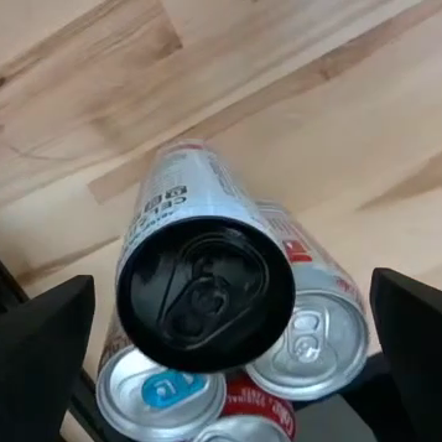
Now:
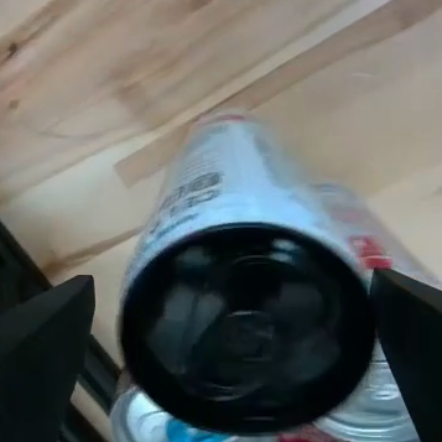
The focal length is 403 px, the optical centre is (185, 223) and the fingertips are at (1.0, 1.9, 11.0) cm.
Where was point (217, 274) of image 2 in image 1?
[187, 253]
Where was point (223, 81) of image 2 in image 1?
[183, 116]
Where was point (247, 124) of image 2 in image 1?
[202, 152]
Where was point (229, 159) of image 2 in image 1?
[192, 176]
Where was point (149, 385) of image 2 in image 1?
[136, 338]
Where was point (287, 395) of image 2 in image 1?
[236, 342]
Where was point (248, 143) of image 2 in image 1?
[205, 165]
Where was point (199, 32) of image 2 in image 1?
[164, 76]
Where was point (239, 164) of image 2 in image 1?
[200, 179]
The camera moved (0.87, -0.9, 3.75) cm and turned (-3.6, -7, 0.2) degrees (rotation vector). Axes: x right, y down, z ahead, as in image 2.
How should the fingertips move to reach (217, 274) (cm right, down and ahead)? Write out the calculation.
Same point in image 1: (187, 253)
Lens distortion: small
With the camera's turn undone = (187, 253) rotated by (3.6, 7, -0.2) degrees = (237, 228)
Disparity in y = 228 - 274 = -46 px
Pixels from centre = 228 - 223 = 5 px
Depth = (focal length * move down - pixels from centre * move ahead) / disparity = (403 * (-0.9) - 5 * 3.75) / (-46) = (-362.7 - 18.75) / (-46) = -381.45 / (-46) = 8.3 cm
Right of the camera = (x - centre x) * depth / focal length = (217 - 185) * 8.3 / 403 = 0.7 cm
Down from the camera = (y - centre y) * depth / focal length = (274 - 223) * 8.3 / 403 = 1.1 cm
From the fingertips = (right, down, depth) - fingertips = (0.7, 1.1, 8.3) - (1.0, 1.9, 11.0) = (-0.3, -0.8, -2.7) cm
Between the fingers? maybe
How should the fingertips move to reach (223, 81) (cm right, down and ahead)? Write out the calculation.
Same point in image 1: (183, 116)
Lens distortion: small
With the camera's turn undone = (183, 116) rotated by (3.6, 7, -0.2) degrees = (232, 87)
Disparity in x = 232 - 223 = 9 px, too small to triangulate
Depth by eye ≈ 21.0 cm
Right of the camera = (x - centre x) * depth / focal length = (223 - 185) * 21.0 / 403 = 2.0 cm
Down from the camera = (y - centre y) * depth / focal length = (81 - 223) * 21.0 / 403 = -7.4 cm
From the fingertips = (right, down, depth) - fingertips = (2.0, -7.4, 21.0) - (1.0, 1.9, 11.0) = (1.0, -9.3, 10.0) cm
Between the fingers? no
